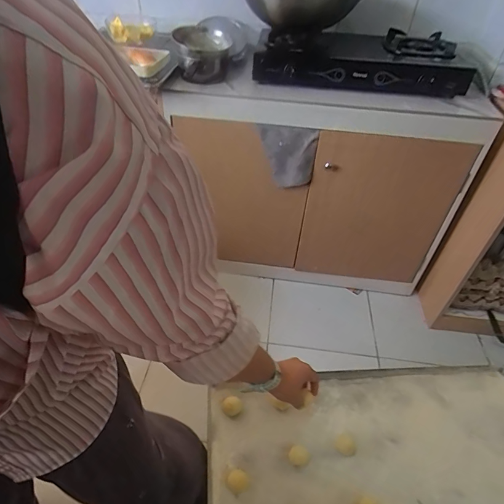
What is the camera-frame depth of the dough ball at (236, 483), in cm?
58.7
